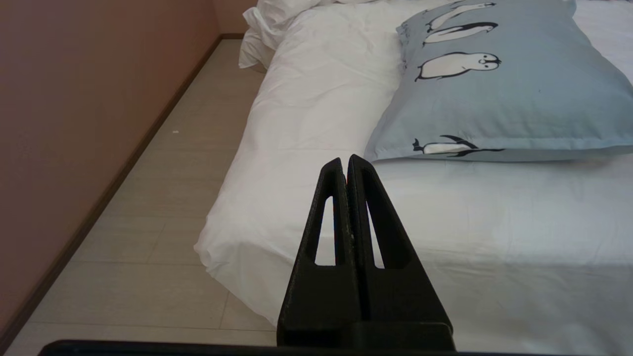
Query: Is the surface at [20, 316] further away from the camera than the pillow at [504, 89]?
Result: yes
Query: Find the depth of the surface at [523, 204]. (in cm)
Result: 43.7 cm
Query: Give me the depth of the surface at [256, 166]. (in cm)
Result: 50.7 cm
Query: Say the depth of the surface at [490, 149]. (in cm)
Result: 42.4 cm
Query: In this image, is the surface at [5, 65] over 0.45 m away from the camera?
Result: yes
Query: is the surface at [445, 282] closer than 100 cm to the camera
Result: yes
